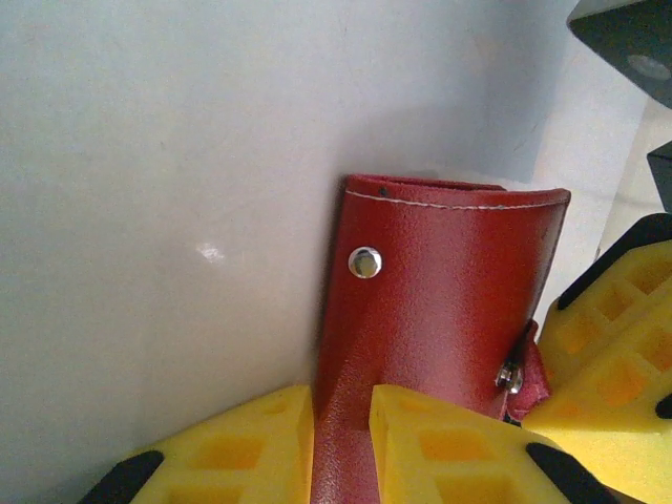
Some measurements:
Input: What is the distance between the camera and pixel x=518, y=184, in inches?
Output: 7.1
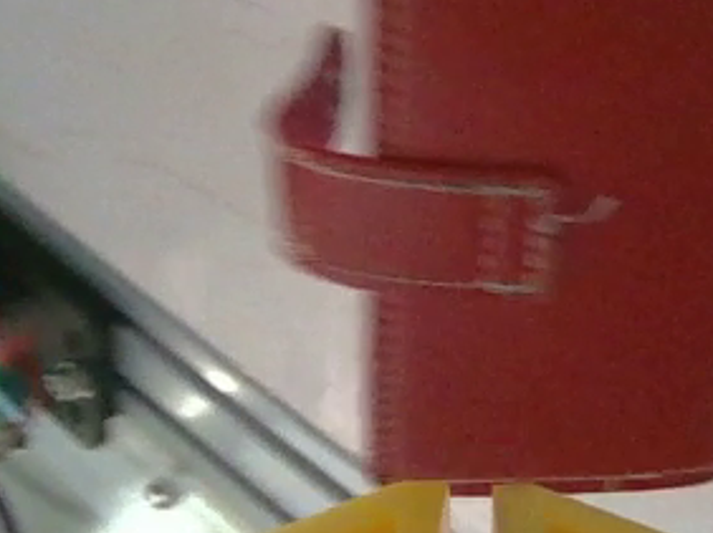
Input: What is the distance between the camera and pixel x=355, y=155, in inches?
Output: 5.5
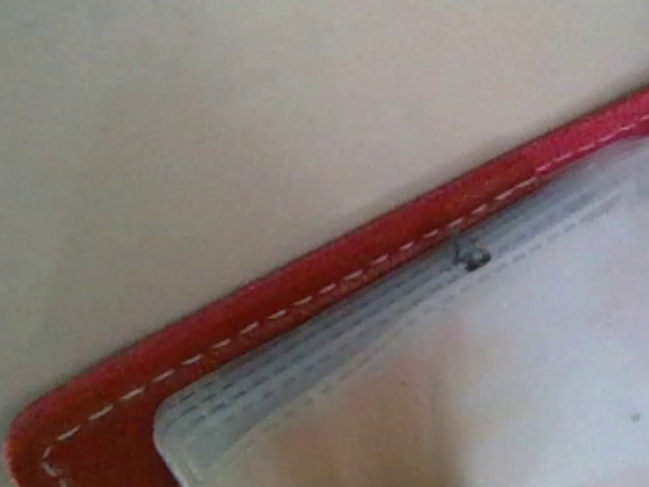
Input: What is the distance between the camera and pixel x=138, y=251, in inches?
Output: 3.0
